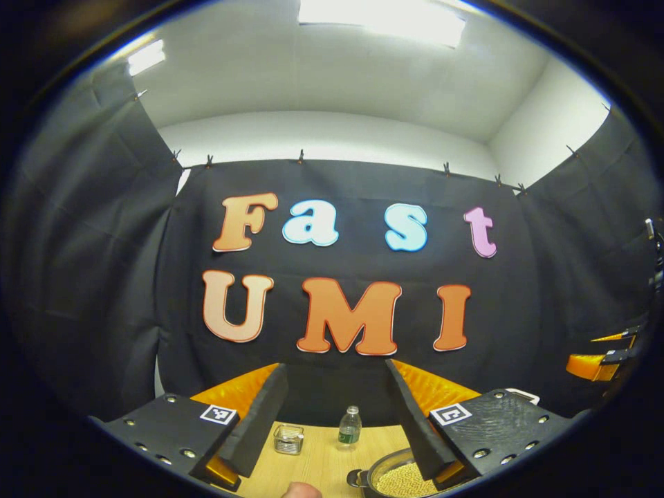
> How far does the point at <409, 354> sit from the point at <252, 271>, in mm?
My estimate is 551 millimetres.
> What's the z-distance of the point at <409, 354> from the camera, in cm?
Looks like 50.8 centimetres.
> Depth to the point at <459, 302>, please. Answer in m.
I'd estimate 0.524 metres.
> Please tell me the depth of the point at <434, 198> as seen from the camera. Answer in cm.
That's 70.5 centimetres.
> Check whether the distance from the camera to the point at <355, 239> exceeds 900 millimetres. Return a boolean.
False
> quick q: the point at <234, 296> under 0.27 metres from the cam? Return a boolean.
False
